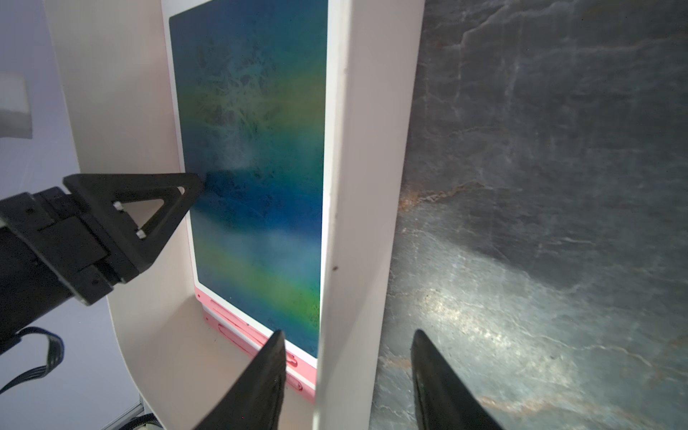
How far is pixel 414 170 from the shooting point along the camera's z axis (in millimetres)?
129

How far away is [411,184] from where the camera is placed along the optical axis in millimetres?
131

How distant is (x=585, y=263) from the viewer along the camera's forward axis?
9.9 centimetres

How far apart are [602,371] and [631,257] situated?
0.049m

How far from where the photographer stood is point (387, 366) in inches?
6.38

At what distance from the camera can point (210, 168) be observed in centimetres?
19.6

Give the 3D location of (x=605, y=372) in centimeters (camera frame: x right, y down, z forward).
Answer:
(11.0, 6.5, 10.2)

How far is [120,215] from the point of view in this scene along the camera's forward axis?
0.157 meters

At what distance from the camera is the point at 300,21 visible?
12.3cm

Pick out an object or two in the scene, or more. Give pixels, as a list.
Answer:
- storage box (365,186)

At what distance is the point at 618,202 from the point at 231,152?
0.684 feet

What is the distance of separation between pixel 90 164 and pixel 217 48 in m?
0.124

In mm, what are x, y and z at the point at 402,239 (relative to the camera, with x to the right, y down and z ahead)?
(33, 16, 139)

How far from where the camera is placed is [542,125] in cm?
9.8

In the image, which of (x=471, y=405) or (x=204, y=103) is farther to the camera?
(x=204, y=103)

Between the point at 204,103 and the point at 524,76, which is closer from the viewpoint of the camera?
the point at 524,76

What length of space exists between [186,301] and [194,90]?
19.1 cm

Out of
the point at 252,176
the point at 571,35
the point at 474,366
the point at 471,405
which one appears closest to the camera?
the point at 471,405
